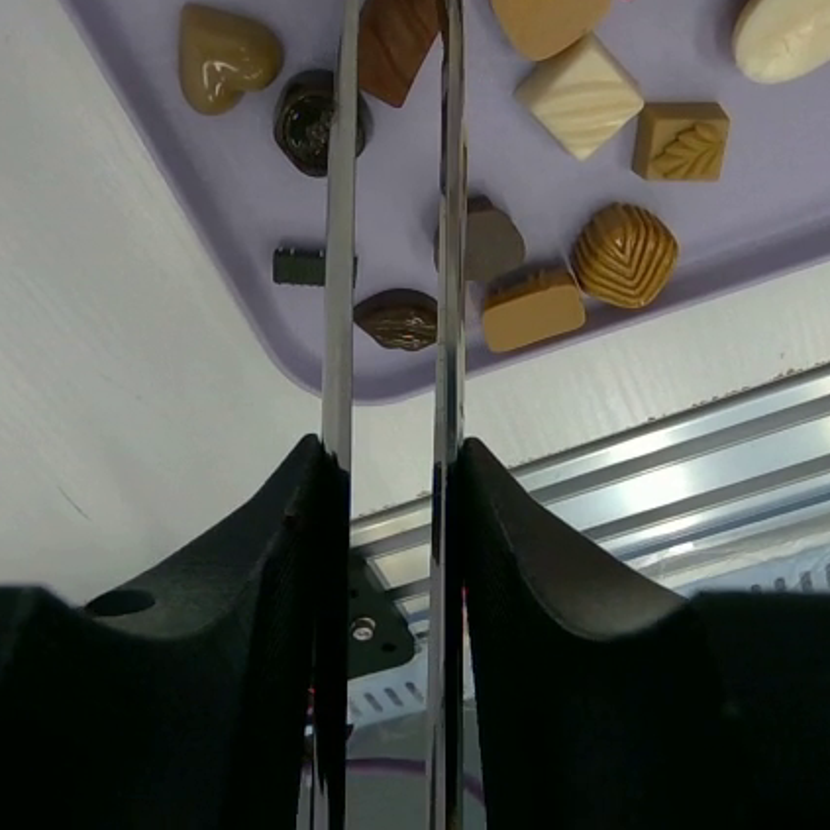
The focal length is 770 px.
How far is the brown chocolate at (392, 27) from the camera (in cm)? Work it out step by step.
Physical size ~ 1.9 cm
Edges: (361, 12), (430, 45)
Apparent size = sqrt((430 - 361)**2 + (45 - 12)**2) = 76 px
Distance = focal length * physical size / apparent size = 770 * 1.9 / 76 = 19.2 cm
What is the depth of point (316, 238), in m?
0.243
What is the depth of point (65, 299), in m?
0.256
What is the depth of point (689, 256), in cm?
24.9
